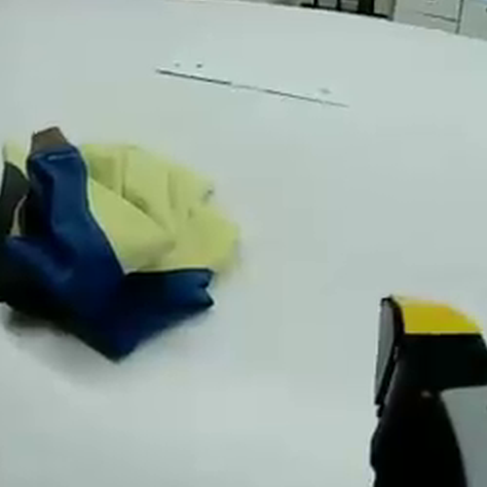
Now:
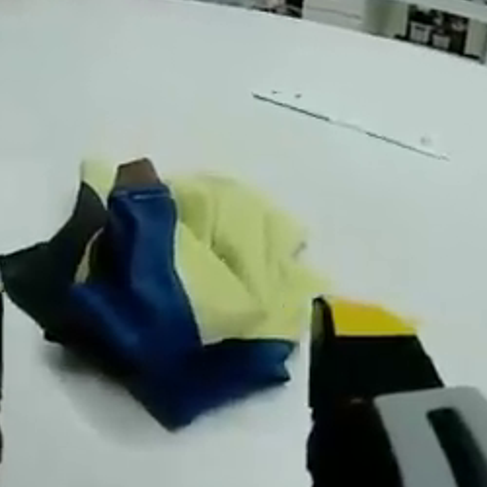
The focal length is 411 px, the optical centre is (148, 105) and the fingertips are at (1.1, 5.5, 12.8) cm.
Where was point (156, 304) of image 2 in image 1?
[77, 244]
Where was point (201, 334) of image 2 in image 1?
[122, 265]
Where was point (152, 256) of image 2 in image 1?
[69, 204]
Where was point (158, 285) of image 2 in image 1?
[77, 227]
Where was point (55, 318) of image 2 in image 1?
out of view
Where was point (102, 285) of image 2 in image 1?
[29, 236]
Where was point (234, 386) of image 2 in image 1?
[164, 314]
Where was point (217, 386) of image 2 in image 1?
[148, 315]
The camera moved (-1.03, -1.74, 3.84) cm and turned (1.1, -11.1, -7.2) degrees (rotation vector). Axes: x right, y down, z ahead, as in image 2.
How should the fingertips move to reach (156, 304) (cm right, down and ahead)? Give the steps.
Same point in image 1: (77, 244)
Lens distortion: too large to triangulate
Depth ~ 17.6 cm
Right of the camera ~ 0.4 cm
Down from the camera ~ 9.3 cm
Offset = (right, down, depth) - fingertips = (0.4, 9.3, 17.6) - (1.1, 5.5, 12.8) = (-0.7, 3.8, 4.8) cm
If I closed now, would that point be between the fingertips? no
